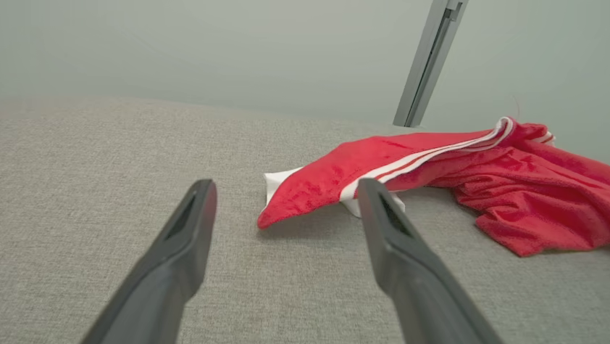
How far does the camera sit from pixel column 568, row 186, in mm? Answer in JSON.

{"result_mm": 278}

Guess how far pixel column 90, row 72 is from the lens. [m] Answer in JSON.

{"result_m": 0.679}

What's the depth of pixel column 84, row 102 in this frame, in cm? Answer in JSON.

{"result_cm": 40.9}

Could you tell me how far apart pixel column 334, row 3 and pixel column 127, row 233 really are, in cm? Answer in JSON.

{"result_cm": 56.4}

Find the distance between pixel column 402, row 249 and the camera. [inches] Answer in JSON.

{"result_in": 3.0}

